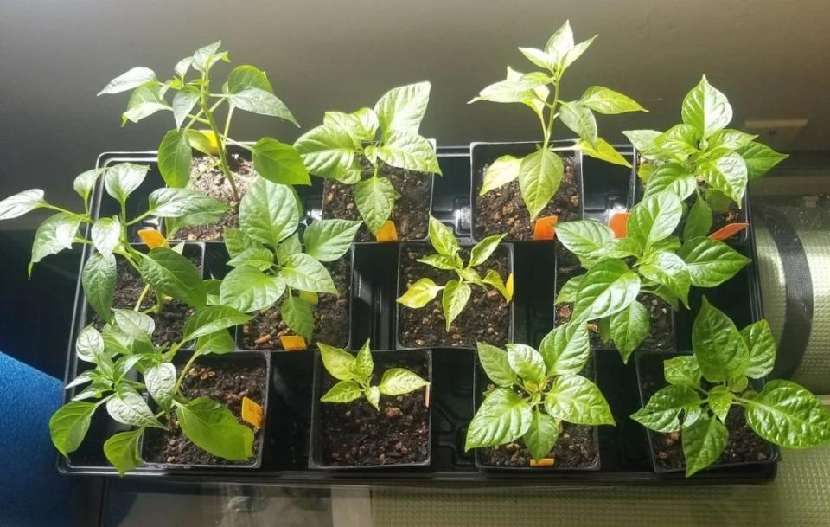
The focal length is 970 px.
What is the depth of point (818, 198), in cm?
85.6
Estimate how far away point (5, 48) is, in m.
0.880
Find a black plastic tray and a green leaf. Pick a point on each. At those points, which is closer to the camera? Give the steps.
Black plastic tray: at (447, 369), depth ≈ 77.1 cm
Green leaf: at (718, 344), depth ≈ 63.8 cm
Compare the depths: 63.8 < 77.1
Closer: green leaf
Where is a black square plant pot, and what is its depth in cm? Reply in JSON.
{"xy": [657, 382], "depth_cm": 71.8}
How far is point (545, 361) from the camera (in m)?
0.655
